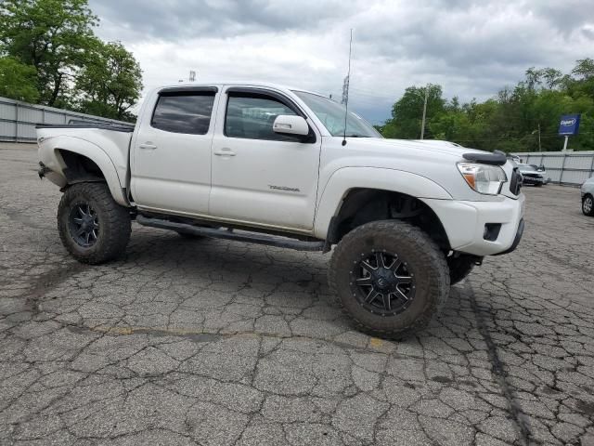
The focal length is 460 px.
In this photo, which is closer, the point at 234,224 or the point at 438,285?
the point at 438,285

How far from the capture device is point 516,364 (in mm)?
3244

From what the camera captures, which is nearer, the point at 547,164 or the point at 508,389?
the point at 508,389

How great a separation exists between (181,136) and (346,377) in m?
2.71

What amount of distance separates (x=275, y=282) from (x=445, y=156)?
228 centimetres

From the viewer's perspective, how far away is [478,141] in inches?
2466

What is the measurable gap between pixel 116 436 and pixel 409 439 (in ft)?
4.78

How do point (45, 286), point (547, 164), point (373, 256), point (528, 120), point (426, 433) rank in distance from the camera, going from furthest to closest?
point (528, 120)
point (547, 164)
point (45, 286)
point (373, 256)
point (426, 433)

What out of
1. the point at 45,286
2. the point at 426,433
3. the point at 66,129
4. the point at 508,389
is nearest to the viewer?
the point at 426,433

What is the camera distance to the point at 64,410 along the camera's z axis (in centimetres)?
239

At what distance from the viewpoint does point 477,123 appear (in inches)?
2894

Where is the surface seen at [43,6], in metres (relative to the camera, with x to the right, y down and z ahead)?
(-20.46, -17.39, 36.81)

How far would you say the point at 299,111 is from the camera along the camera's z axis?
388 cm

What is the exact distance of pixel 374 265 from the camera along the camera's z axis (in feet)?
11.4

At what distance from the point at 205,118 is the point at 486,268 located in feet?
13.2

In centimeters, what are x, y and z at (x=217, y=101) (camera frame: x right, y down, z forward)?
(-74, -113, 427)

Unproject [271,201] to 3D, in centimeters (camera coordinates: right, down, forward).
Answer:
(-22, -19, 389)

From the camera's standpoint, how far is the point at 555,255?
701cm

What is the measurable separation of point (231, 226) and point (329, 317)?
124 centimetres

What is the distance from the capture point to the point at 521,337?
375 cm

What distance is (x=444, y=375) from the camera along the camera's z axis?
119 inches

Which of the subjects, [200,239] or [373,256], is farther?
[200,239]

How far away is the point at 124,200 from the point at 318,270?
226 cm
